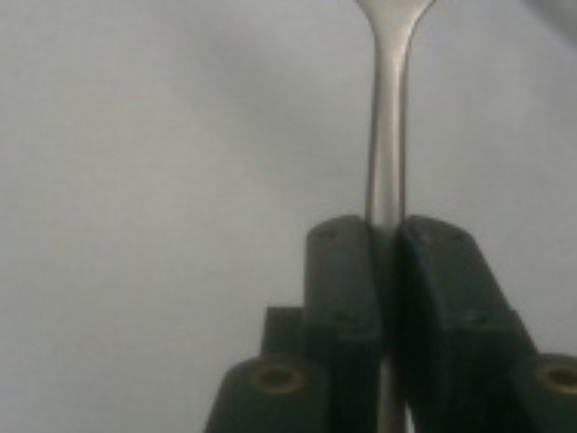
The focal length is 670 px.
Need to know if the surface at x=151, y=72 is further from the camera than the surface at x=446, y=320.
A) No B) Yes
B)
How far does the surface at x=44, y=93 lie from the point of view of this shot?
A) 43.3 cm B) 29.0 cm C) 13.0 cm D) 19.4 cm
D)
Does the gap between the lens and the surface at x=219, y=99 exceed 34 cm?
A) No B) Yes
A)
distance camera the surface at x=250, y=112
A) 29.0 cm B) 18.6 cm C) 45.0 cm
B)
What's the z-distance of the surface at x=237, y=38 from the camera?
A) 41.1 cm B) 19.2 cm
B)
